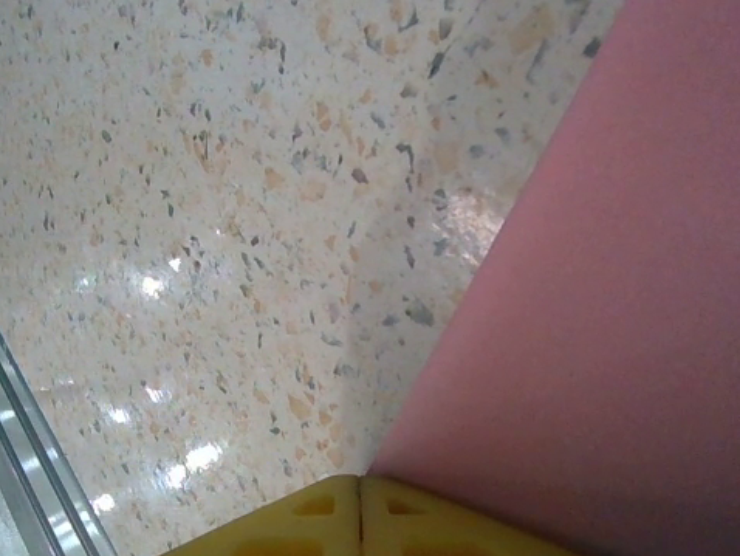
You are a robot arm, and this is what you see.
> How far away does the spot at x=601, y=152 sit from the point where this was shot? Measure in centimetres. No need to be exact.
6 centimetres or so.
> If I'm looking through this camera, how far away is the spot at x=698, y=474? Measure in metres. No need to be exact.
0.06 metres or so.
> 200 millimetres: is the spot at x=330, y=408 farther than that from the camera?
no
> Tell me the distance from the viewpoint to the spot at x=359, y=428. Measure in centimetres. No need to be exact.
The spot at x=359, y=428 sits about 9 centimetres away.
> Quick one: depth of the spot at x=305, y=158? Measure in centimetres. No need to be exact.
The spot at x=305, y=158 sits about 9 centimetres away.
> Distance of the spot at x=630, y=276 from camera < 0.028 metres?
no
